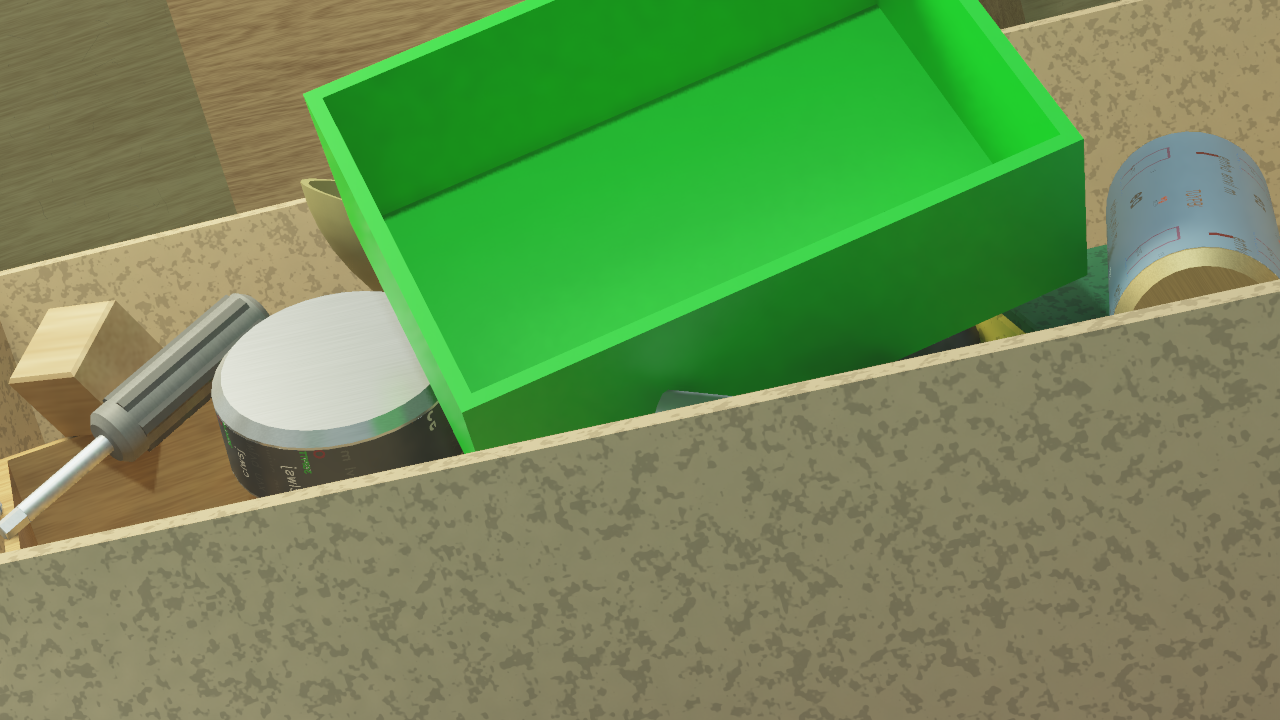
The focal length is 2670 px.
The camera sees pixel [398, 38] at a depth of 207.4cm.
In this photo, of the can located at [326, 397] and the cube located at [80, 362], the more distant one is the cube.
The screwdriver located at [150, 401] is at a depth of 95.7cm.
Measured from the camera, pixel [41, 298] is 115.1cm away.
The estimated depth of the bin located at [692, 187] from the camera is 87.1cm.
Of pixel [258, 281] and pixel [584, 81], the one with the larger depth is pixel [258, 281].
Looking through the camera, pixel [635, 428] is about 70.5cm away.
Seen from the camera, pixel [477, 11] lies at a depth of 204.5cm.
